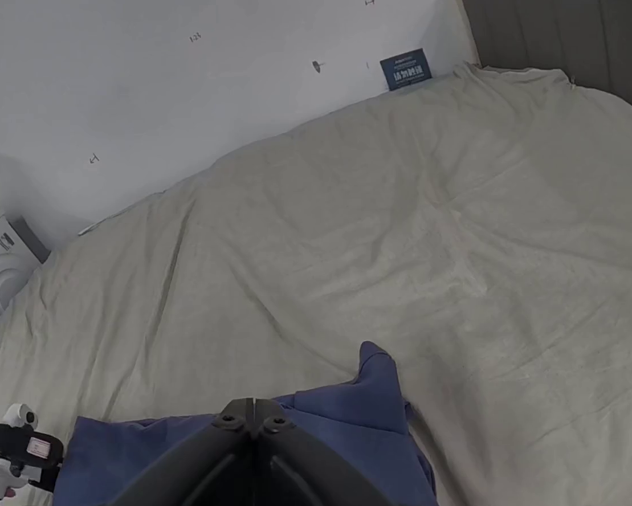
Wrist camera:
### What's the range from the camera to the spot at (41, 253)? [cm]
129.6

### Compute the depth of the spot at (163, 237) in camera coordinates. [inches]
28.3

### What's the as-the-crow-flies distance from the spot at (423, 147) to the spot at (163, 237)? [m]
0.616

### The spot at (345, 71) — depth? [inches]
41.3

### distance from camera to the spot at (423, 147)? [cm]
60.5

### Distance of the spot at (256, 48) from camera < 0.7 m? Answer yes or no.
no

